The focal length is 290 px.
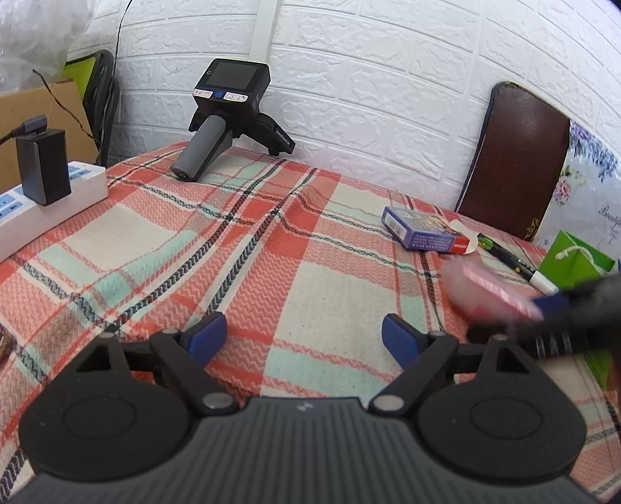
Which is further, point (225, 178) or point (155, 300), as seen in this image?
point (225, 178)

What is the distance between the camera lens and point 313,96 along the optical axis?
0.408 meters

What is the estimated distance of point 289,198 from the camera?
0.898 ft

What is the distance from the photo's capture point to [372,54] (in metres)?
0.356

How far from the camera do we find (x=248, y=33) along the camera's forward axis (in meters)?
0.367

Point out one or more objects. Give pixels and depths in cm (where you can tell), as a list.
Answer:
- black adapter (43, 185)
- grey handle (221, 119): 31.9 cm

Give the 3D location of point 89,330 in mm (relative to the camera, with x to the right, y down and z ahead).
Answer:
(-112, 43, 118)

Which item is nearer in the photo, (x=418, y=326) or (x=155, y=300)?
(x=155, y=300)

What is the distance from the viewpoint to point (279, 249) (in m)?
0.219

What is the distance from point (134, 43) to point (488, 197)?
72.0 cm

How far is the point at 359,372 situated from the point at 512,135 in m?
0.441

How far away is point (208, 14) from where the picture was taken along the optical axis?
354 mm

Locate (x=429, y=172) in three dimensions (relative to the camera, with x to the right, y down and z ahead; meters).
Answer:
(0.205, -0.125, 0.425)

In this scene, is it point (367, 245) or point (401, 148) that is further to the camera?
point (401, 148)

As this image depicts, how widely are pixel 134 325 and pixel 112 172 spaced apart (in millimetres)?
242

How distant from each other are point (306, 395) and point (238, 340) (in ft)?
0.149

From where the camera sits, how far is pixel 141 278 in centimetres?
16.6

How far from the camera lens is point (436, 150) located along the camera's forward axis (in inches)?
15.99
